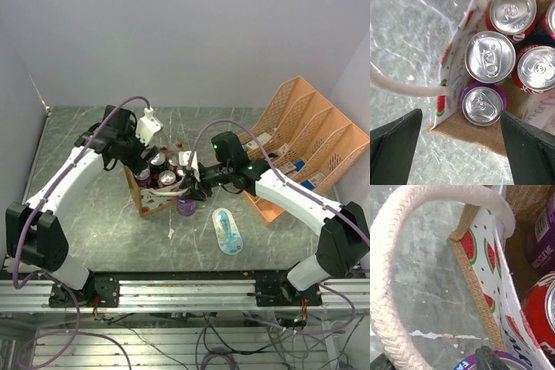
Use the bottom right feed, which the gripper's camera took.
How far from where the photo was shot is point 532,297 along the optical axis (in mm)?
234

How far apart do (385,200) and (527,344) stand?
0.765 feet

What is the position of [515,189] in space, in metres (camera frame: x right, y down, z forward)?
(0.041, -0.067, 0.272)

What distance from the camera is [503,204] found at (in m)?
0.191

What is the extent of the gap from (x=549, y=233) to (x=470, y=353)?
129 mm

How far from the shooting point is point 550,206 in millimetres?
267

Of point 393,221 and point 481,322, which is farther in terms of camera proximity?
point 481,322

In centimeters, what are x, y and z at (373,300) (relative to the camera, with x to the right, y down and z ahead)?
(-2.7, 0.7, 10.3)

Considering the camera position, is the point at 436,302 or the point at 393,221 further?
the point at 436,302

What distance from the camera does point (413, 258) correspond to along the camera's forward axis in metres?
0.340

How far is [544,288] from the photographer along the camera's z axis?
0.745ft

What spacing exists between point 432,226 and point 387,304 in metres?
0.255

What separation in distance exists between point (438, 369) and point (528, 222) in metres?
0.163

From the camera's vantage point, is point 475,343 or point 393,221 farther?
point 475,343

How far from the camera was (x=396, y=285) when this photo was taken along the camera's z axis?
1.085 feet

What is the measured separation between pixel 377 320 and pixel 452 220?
0.862 ft

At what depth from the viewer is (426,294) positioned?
33.1 centimetres

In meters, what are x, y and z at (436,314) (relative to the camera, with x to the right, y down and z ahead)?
(-0.026, 0.036, 0.326)

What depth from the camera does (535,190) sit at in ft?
0.919

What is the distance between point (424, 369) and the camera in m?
0.114

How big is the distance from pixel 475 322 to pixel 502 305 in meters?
0.111
